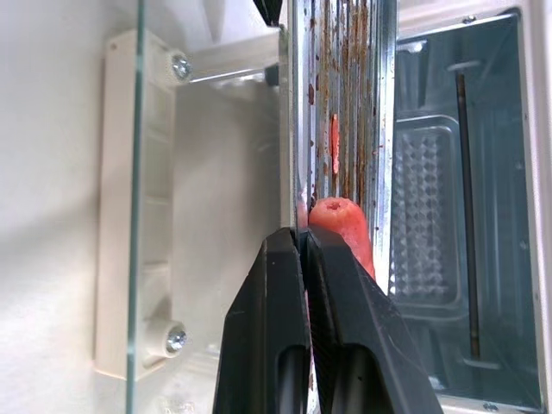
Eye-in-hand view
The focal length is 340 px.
### Can you tell how far the sausage seen at (343, 226) is from the camera (inches)? Number only.
3.9

### Which lies at the greater depth: the surface at (316, 201) or the surface at (274, 251)?
surface at (316, 201)

### what depth is the surface at (27, 188) at
Give it in inches. Number only.
4.9

### Quick one: depth of the surface at (16, 60) (inches)? Number only.
4.9

### The surface at (27, 188) and the sausage seen at (343, 226): distance (inches)? Number only.
4.5

### How far into the scene is the surface at (40, 137), counting from the camera (inches)? Number only.
5.1

### what is distance of the surface at (43, 291) to the camera
Give it in inches. Number only.
5.0

### depth of the surface at (339, 121)
Give it in inches. Number only.
5.4

